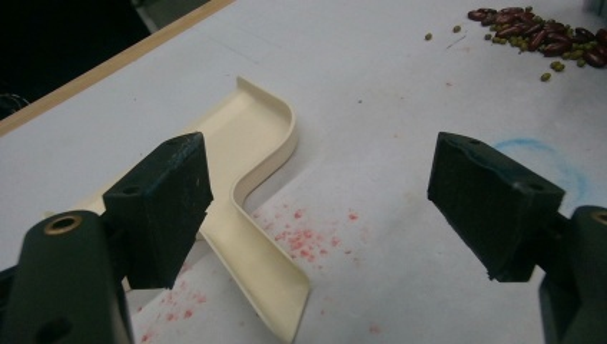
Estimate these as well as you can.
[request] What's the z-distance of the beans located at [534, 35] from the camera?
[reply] Around 22.3 cm.
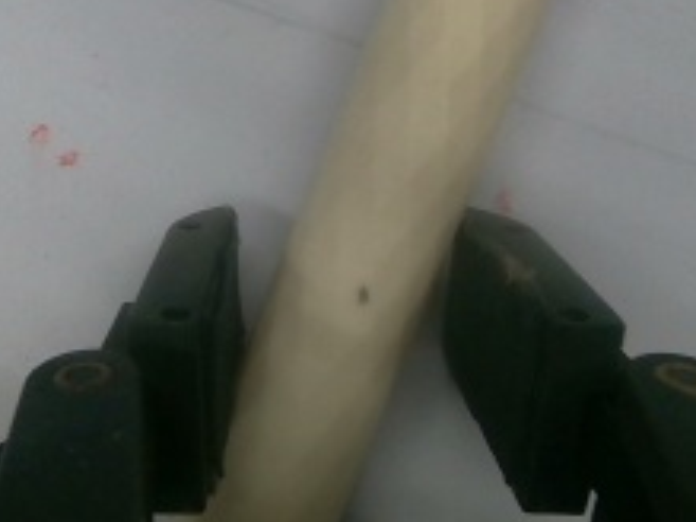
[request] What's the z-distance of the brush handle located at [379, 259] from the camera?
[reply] Around 9.1 cm.
